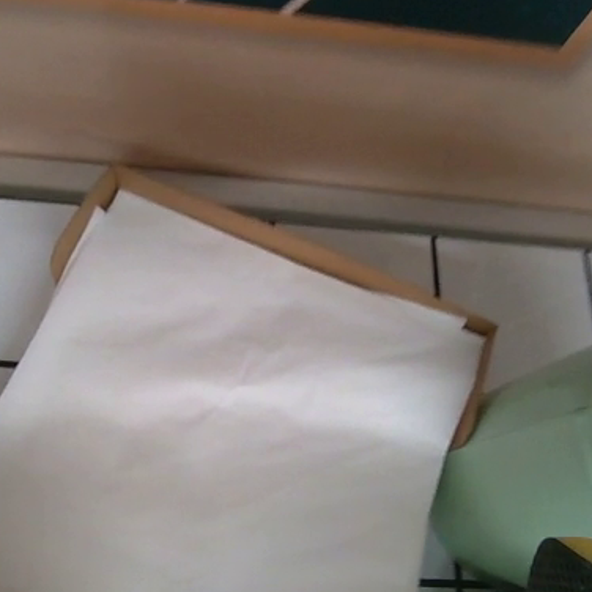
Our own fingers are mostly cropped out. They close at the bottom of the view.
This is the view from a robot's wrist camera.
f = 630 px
Centering the tool tip on the mint green holder at <548, 468> calls for a sideways translation of 11 cm to the right.
Only counting the approach direction, the mint green holder at <548, 468> is forward of the fingertip plane by 11 cm.
